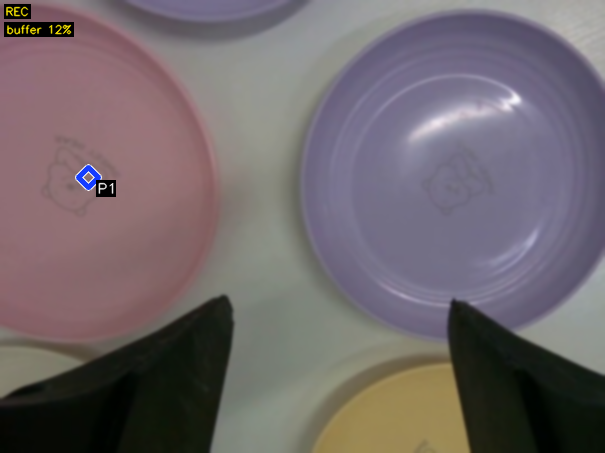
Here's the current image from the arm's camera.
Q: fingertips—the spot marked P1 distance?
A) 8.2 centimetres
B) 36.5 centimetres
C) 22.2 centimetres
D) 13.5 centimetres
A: C
